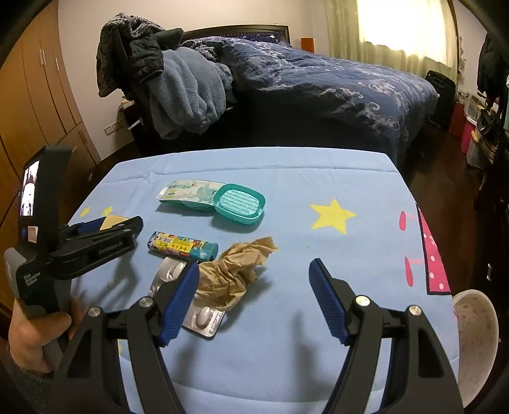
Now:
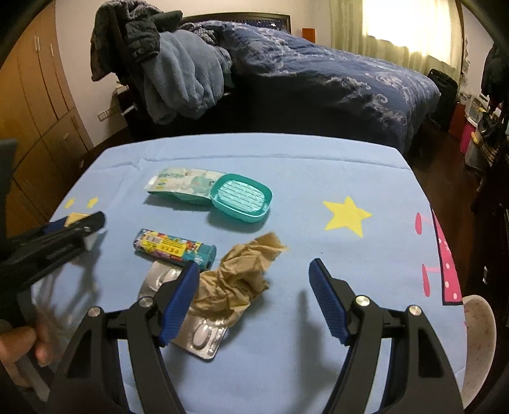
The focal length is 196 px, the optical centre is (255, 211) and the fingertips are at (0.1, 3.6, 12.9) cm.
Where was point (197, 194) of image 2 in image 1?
[202, 201]
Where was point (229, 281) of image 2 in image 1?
[232, 271]
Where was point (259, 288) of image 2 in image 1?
[252, 278]
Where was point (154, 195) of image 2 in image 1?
[164, 204]
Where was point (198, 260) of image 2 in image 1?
[203, 254]
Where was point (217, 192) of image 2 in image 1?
[219, 199]
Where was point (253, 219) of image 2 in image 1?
[249, 221]
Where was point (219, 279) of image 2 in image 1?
[223, 270]
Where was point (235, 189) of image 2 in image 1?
[234, 197]
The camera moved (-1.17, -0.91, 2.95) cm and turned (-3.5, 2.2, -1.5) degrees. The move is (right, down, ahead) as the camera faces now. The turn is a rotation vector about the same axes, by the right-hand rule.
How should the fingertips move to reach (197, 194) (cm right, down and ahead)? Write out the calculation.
In image 1: (202, 201)
Lens distortion: small
With the camera's turn undone = (202, 201) rotated by (3.5, -2.2, 1.5) degrees = (194, 187)
Parallax in y = 187 - 194 = -7 px, too small to triangulate
Depth: about 18.3 cm
Right of the camera: about -5.6 cm
Down from the camera: about -1.7 cm
From the fingertips = (right, down, depth) - fingertips = (-5.6, -1.7, 18.3) - (0.1, 3.6, 12.9) = (-5.7, -5.3, 5.4) cm
Between the fingers? no
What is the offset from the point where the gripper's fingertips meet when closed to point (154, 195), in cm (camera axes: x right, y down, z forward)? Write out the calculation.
In image 1: (164, 204)
Lens distortion: too large to triangulate
Depth: about 20.6 cm
Right of the camera: about -11.8 cm
Down from the camera: about -1.9 cm
From the fingertips = (right, down, depth) - fingertips = (-11.8, -1.9, 20.6) - (0.1, 3.6, 12.9) = (-11.9, -5.5, 7.7) cm
Between the fingers? no
